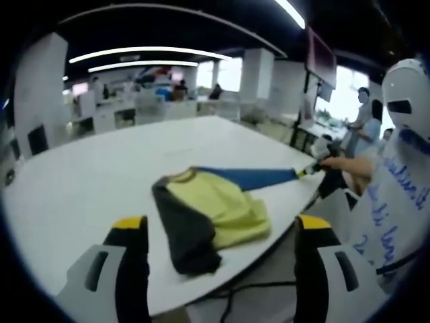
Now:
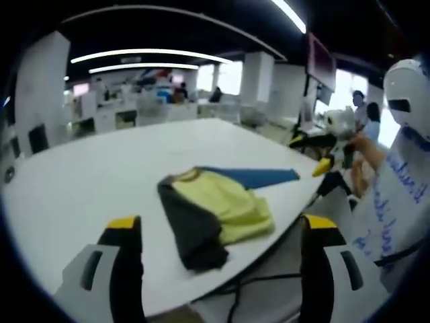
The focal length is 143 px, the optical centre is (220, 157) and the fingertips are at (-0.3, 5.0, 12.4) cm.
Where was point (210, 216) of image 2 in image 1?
[204, 219]
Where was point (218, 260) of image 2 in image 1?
[212, 265]
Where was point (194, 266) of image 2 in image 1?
[187, 270]
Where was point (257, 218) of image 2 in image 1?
[253, 221]
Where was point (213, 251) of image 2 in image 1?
[207, 255]
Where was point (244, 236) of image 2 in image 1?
[238, 240]
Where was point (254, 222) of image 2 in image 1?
[249, 225]
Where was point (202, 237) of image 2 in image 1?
[195, 241]
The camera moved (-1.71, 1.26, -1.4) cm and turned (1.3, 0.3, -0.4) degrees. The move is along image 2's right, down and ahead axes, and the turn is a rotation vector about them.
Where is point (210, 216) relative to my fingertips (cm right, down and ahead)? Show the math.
Same point in image 1: (204, 219)
Lens distortion: small
Without the rotation = (204, 219) rotated by (-1.3, -0.3, 0.4) degrees = (203, 223)
Shift in x = 203 - 210 = -7 px, too small to triangulate
Depth ~ 33.2 cm
Right of the camera ~ -2.5 cm
Down from the camera ~ 14.5 cm
From the fingertips = (right, down, depth) - fingertips = (-2.5, 14.5, 33.2) - (-0.3, 5.0, 12.4) = (-2.2, 9.5, 20.8) cm
Is that point where the fingertips would close? no
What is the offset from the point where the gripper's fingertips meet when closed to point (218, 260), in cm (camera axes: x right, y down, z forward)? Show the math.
Same point in image 1: (212, 265)
Lens distortion: too large to triangulate
Depth ~ 23.9 cm
Right of the camera ~ -0.4 cm
Down from the camera ~ 21.2 cm
From the fingertips = (right, down, depth) - fingertips = (-0.4, 21.2, 23.9) - (-0.3, 5.0, 12.4) = (-0.1, 16.2, 11.5) cm
Is that point where the fingertips would close? no
